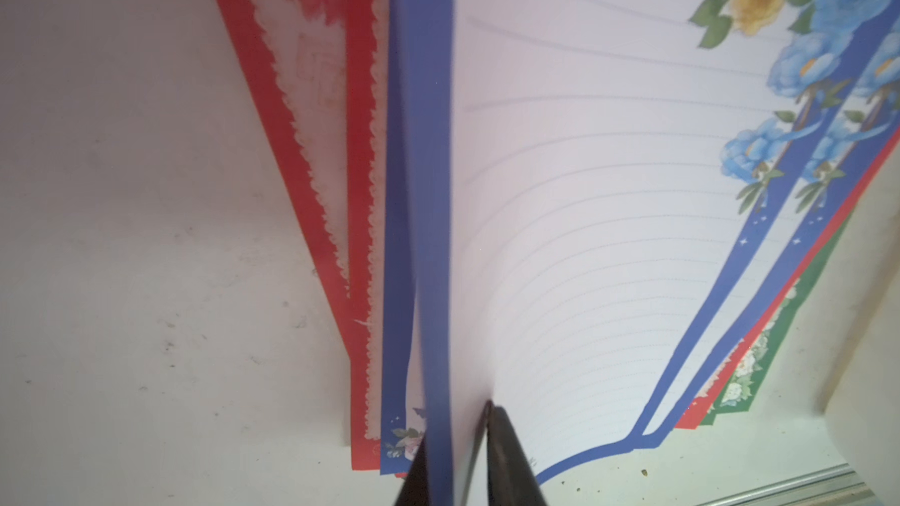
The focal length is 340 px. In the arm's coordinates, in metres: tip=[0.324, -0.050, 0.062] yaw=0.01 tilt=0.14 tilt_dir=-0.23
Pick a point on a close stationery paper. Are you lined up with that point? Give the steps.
Close stationery paper: pixel (658, 108)
Spot straight below the gripper: (467, 427)
Offset right in the picture ≈ 0.065 m
Offset up in the picture ≈ 0.072 m
Picture right, in the arm's axes = (cos(yaw), sin(yaw)) = (cos(0.01), sin(0.01)) = (1.000, 0.010)
Picture up, in the arm's axes = (-sin(yaw), cos(yaw)) = (-0.010, 1.000)
Move = offset right · picture right + offset up · picture up = 0.065 · (1.000, 0.010) + 0.072 · (-0.010, 1.000) = (0.064, 0.073) m
Goal = tip + move = (0.324, -0.050) + (0.064, 0.073) = (0.388, 0.023) m
Distance to move = √(0.064² + 0.073²) = 0.097 m
Lined up (within 0.02 m)? 0.097 ≥ 0.02, so no
